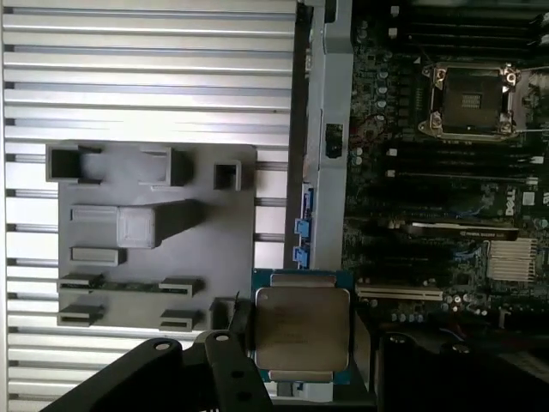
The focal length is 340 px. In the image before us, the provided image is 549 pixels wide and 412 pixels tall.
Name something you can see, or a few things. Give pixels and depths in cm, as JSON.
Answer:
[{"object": "cpu", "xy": [303, 333], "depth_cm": 15.4}, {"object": "grey plastic fixture", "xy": [153, 236], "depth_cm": 23.5}]

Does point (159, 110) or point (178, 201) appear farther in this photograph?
point (159, 110)

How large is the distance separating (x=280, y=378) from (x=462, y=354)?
81mm

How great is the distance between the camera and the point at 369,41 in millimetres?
340

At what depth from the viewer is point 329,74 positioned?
195mm

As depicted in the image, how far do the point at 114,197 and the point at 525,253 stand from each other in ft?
1.445

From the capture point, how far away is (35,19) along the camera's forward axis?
369mm

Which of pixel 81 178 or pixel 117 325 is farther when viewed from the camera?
pixel 117 325

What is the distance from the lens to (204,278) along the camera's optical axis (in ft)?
1.235

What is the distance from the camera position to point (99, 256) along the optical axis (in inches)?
14.48

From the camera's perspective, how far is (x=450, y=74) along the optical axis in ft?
1.112

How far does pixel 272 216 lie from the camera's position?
37.5cm

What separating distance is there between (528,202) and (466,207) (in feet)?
0.214

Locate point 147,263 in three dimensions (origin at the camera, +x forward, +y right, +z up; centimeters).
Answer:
(37.6, -14.3, -5.9)

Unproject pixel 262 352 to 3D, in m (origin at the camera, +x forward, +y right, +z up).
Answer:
(0.155, -0.006, -0.065)

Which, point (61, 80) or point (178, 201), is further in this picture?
point (61, 80)

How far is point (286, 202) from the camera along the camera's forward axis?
359 mm

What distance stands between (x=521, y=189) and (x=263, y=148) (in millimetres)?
273
